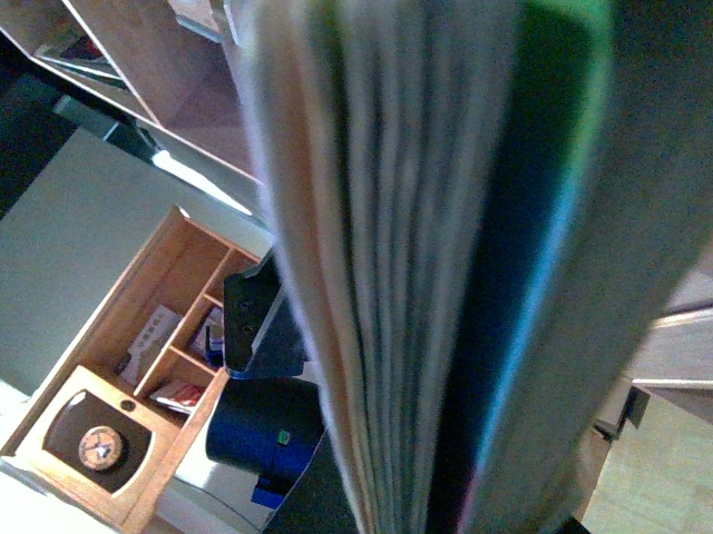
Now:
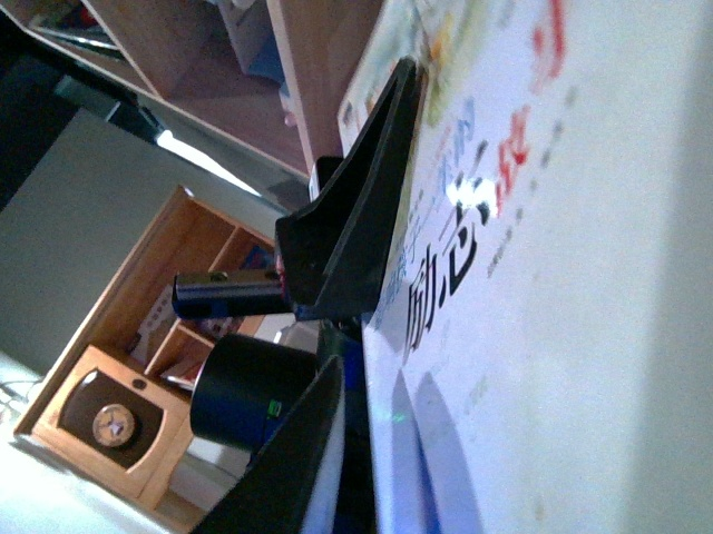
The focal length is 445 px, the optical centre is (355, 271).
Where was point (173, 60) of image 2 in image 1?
[174, 90]
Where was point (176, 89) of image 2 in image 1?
[175, 117]
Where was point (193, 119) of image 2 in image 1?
[192, 147]
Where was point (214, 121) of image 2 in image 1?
[212, 149]
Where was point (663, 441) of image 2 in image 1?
moved
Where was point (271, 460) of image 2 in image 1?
on the gripper
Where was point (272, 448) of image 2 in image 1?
on the gripper
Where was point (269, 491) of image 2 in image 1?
on the gripper
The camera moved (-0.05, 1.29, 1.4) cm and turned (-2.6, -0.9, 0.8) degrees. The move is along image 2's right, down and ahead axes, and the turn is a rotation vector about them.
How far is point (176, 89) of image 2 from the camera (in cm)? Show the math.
In image 1: (175, 117)
Lens distortion: small
Corrected for the turn = (175, 117) rotated by (2.6, 0.9, -0.8) degrees = (178, 98)
Disparity in y = 98 - 89 = 9 px, too small to triangulate
Depth: about 86.3 cm
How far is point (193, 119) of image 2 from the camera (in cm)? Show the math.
In image 1: (192, 147)
Lens distortion: small
Corrected for the turn = (192, 147) rotated by (2.6, 0.9, -0.8) degrees = (196, 128)
Disparity in y = 128 - 119 = 9 px, too small to triangulate
Depth: about 86.3 cm
